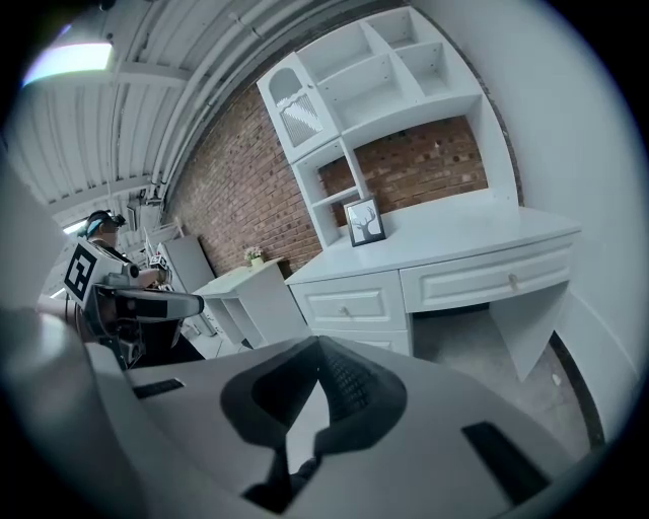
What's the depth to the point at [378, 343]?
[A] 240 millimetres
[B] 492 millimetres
B
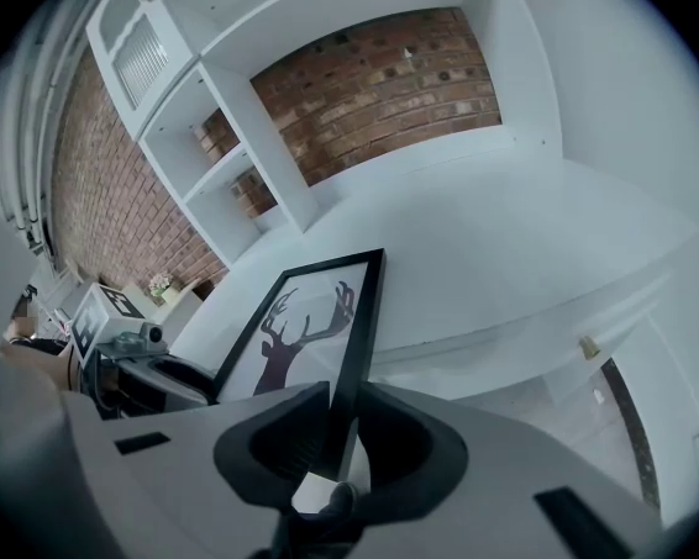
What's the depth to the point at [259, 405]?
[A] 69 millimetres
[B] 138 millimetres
A
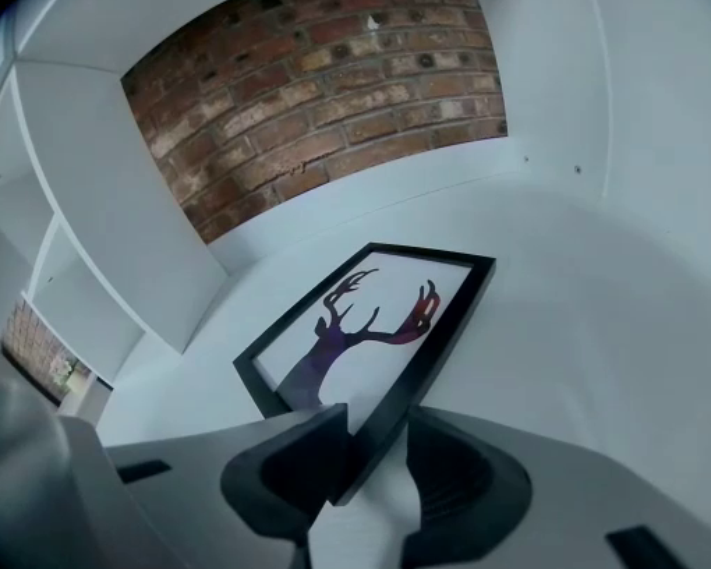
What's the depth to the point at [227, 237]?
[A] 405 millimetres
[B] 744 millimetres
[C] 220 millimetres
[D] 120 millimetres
A
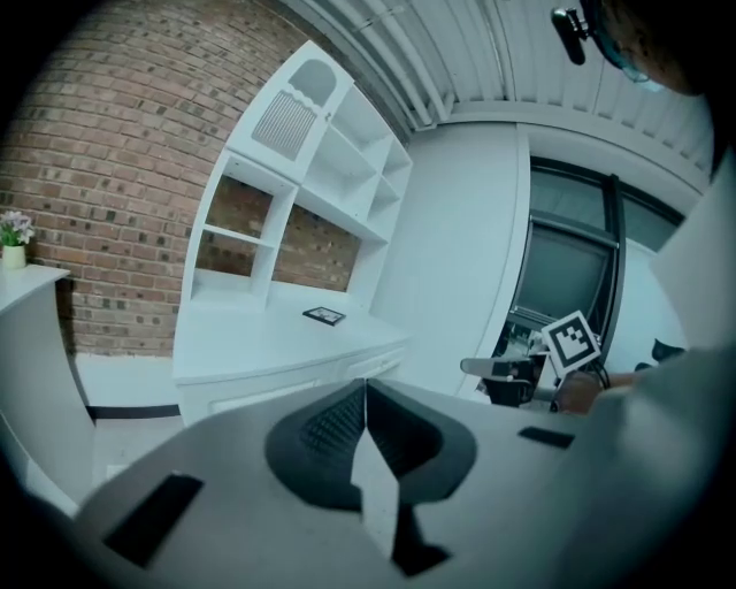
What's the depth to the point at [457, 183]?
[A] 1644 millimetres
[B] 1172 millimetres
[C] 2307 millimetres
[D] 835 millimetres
B
